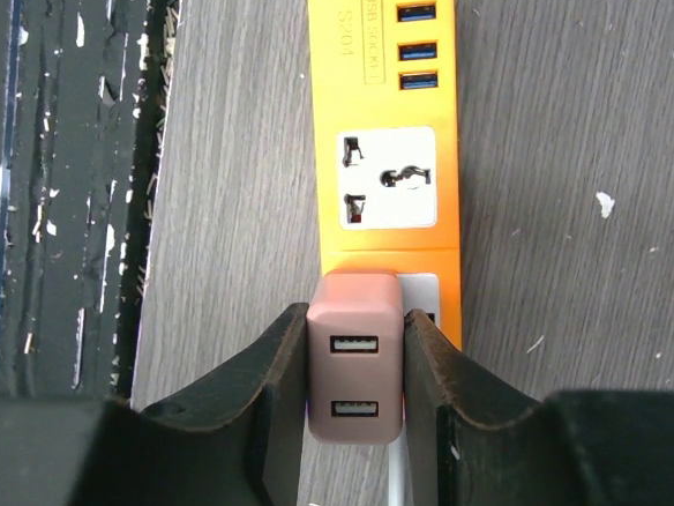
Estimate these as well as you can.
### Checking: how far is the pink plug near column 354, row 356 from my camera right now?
5.0in

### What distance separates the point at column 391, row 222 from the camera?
6.7in

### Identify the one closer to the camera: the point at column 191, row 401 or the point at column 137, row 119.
the point at column 191, row 401

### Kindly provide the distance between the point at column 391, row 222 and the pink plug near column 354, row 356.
2.3in

